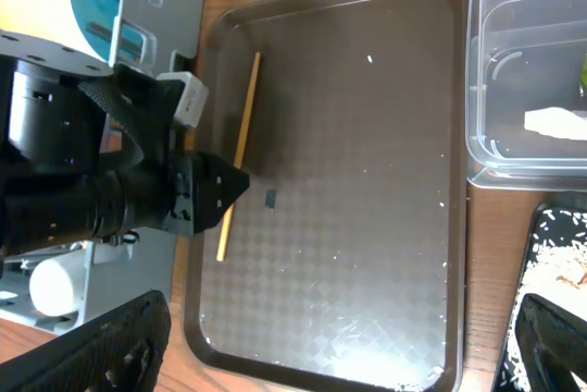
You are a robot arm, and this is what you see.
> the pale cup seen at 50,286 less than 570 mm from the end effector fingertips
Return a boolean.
True
